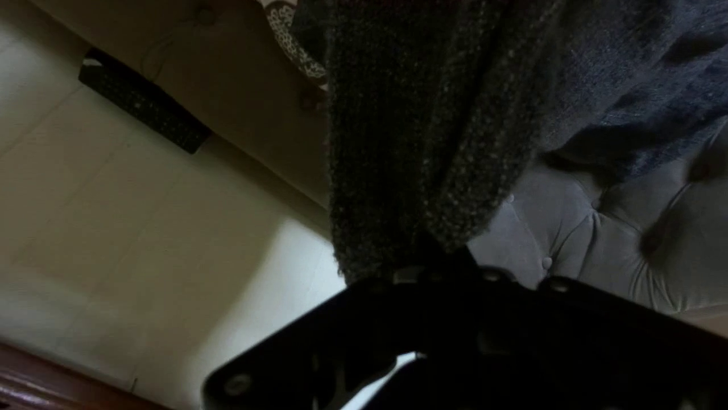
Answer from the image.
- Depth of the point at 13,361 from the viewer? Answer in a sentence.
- In camera coordinates, the point at 13,361 has a depth of 360 mm.
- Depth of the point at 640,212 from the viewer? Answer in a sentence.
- In camera coordinates, the point at 640,212 has a depth of 669 mm.
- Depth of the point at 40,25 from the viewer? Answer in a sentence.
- In camera coordinates, the point at 40,25 has a depth of 541 mm.
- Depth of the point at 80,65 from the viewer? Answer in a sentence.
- In camera coordinates, the point at 80,65 has a depth of 558 mm.
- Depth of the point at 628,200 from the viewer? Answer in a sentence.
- In camera coordinates, the point at 628,200 has a depth of 692 mm.
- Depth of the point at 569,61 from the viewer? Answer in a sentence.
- In camera coordinates, the point at 569,61 has a depth of 423 mm.
